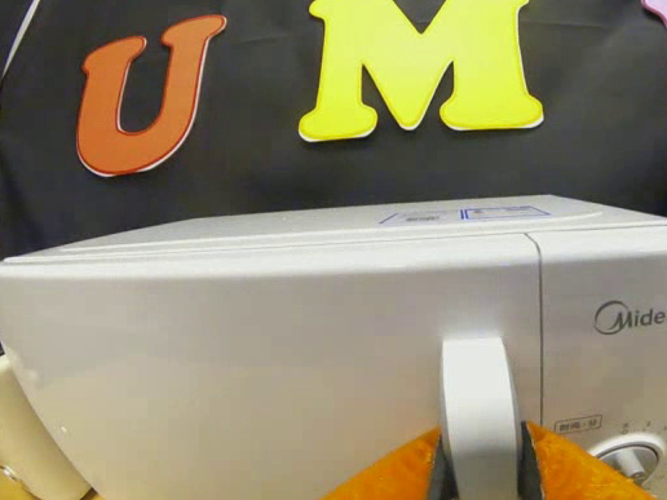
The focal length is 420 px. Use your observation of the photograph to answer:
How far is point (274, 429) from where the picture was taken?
154 mm

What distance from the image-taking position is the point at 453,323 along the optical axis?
0.129 m

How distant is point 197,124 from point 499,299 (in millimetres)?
595

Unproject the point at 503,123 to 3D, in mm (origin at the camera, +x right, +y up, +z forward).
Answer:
(224, 203, 511)

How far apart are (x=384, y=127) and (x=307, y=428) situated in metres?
0.493

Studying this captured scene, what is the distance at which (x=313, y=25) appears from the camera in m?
0.555

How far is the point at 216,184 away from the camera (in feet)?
1.966

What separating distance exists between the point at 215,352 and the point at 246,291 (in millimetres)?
31

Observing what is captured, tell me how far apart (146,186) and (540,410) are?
64.7 centimetres

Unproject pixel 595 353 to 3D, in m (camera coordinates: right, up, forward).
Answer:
(0.086, -0.041, 0.115)

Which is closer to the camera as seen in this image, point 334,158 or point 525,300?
point 525,300

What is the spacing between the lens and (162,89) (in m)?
0.600

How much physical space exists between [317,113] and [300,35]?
0.152 m

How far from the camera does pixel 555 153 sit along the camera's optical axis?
489 millimetres

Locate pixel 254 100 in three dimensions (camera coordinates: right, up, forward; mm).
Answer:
(-136, 245, 580)

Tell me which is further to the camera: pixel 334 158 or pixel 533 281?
pixel 334 158

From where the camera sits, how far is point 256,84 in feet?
1.895

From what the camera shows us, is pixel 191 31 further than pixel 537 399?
Yes

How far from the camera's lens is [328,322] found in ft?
0.460

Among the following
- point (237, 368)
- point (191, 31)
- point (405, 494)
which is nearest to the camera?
point (405, 494)

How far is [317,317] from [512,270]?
68 millimetres

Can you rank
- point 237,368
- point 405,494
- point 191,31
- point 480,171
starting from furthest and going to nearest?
point 191,31 > point 480,171 > point 237,368 > point 405,494

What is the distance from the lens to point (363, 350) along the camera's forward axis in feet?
0.451
